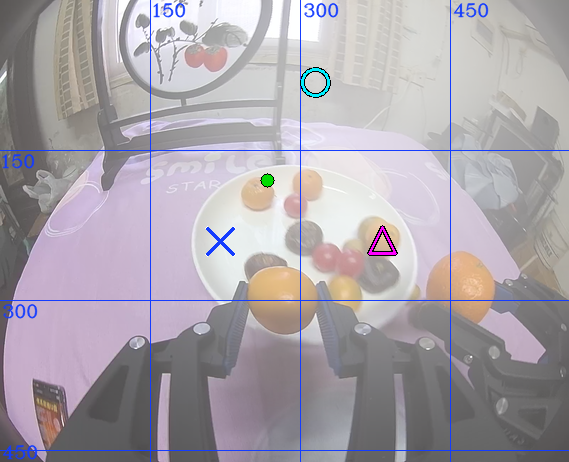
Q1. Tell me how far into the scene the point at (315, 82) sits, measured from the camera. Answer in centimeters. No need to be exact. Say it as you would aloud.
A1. Eighty-two centimetres.

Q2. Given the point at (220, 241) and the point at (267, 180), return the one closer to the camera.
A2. The point at (220, 241).

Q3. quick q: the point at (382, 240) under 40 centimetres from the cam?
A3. Yes.

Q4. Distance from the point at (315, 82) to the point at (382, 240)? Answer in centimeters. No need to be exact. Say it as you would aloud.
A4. Ninety-four centimetres.

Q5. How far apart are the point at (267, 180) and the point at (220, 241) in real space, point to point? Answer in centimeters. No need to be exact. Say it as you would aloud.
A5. Twelve centimetres.

